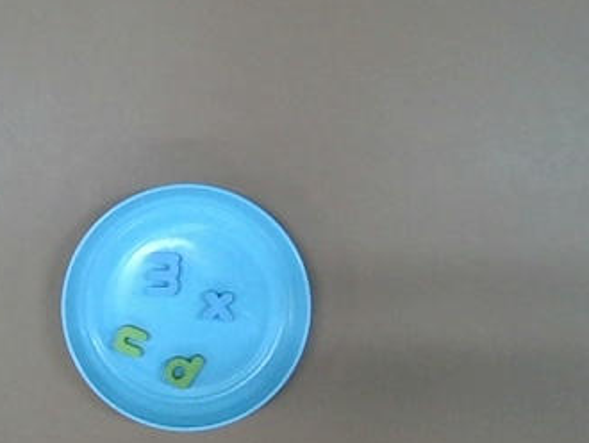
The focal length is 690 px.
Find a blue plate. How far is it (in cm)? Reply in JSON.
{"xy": [186, 299], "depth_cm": 57.6}
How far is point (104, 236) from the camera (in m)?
0.561
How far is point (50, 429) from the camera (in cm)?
58.7
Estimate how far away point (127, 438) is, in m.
0.588
